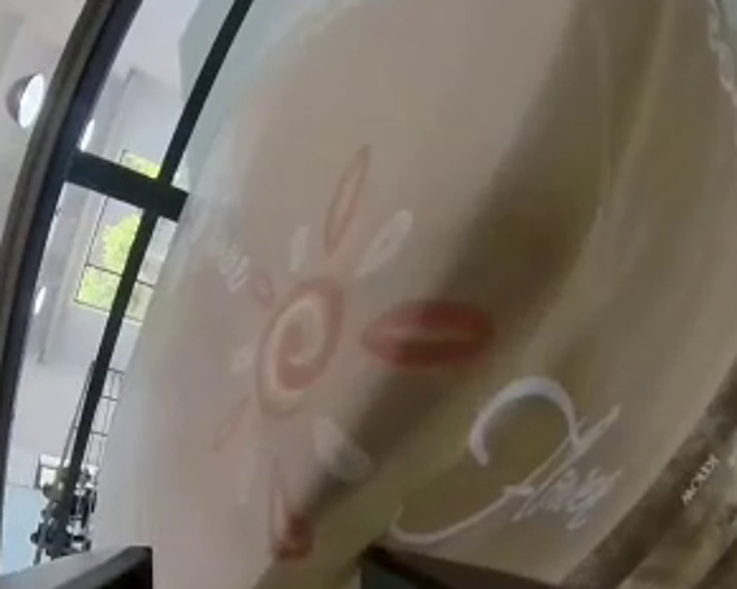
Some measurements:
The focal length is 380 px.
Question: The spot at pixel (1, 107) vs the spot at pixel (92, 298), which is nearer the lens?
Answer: the spot at pixel (1, 107)

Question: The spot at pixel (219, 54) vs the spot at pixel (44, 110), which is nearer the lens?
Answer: the spot at pixel (44, 110)

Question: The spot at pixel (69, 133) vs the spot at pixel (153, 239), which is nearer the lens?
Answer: the spot at pixel (69, 133)

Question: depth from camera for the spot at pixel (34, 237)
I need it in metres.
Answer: about 0.488 m

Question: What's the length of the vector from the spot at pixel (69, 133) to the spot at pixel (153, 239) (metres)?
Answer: about 0.231 m

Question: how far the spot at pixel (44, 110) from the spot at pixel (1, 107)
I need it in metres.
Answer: about 4.484 m

